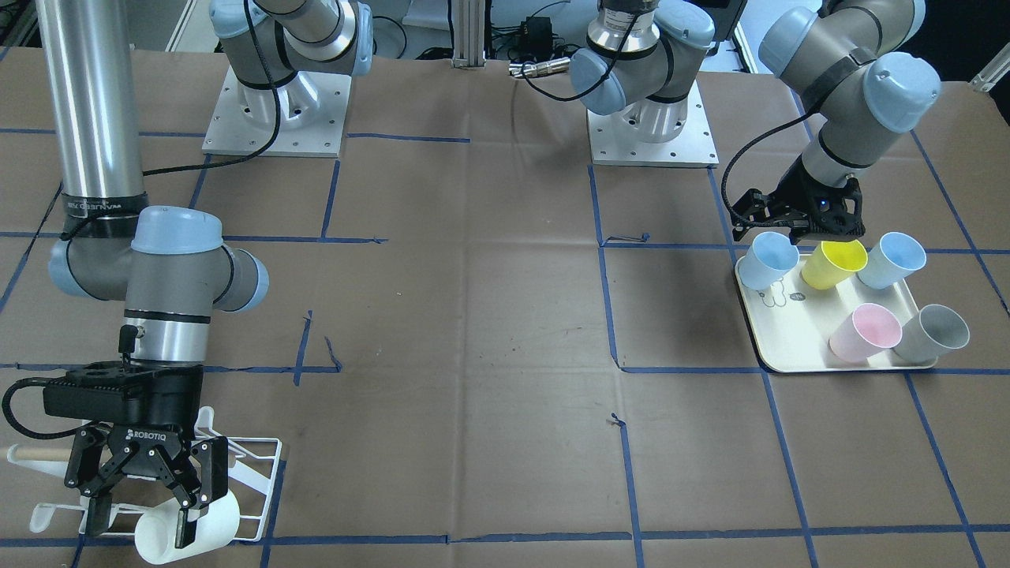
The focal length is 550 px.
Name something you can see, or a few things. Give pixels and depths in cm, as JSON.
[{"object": "black power adapter", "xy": [536, 31], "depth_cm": 227.1}, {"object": "grey plastic cup", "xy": [933, 331], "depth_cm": 87.8}, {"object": "aluminium frame post", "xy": [468, 16], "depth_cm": 109.0}]
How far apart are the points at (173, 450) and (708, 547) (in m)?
0.66
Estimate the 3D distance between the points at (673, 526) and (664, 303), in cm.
35.4
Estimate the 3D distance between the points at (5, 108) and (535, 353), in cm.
115.4
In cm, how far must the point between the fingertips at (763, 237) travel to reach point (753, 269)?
6.4
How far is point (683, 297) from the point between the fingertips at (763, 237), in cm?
15.8
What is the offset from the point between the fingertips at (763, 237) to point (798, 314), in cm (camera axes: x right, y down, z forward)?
9.2, 12.3, 6.9
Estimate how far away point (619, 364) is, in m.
0.87
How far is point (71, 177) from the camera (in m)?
0.59
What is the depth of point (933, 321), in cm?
87.3
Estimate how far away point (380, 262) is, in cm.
94.5
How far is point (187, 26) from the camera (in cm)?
225.0
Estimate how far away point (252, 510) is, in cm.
73.9
